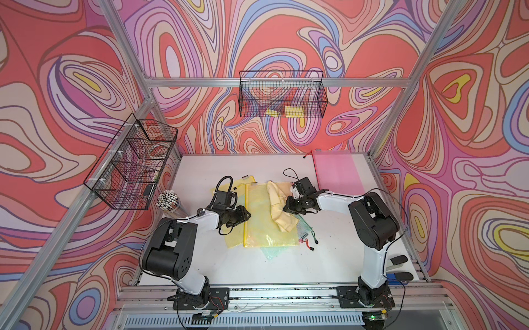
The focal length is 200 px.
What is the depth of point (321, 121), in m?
1.111
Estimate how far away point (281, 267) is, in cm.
82.4
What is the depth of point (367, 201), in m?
0.581
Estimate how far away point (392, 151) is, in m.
1.076
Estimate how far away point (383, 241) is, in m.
0.531
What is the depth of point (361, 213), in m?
0.534
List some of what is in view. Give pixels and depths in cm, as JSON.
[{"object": "yellow sticky notes", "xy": [297, 112], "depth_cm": 84.6}]
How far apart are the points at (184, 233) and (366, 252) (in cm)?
51.2
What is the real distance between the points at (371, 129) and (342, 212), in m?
0.725
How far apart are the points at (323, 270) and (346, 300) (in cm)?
12.5
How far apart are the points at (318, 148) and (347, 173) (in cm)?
22.9
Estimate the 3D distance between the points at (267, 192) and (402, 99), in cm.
79.4
